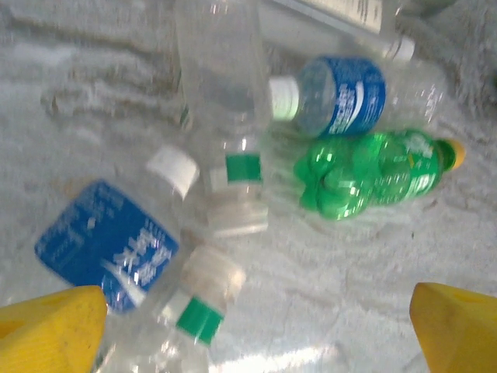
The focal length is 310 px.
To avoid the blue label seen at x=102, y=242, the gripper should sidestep right.
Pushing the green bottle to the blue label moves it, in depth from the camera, closer
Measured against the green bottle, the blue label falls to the left in the image.
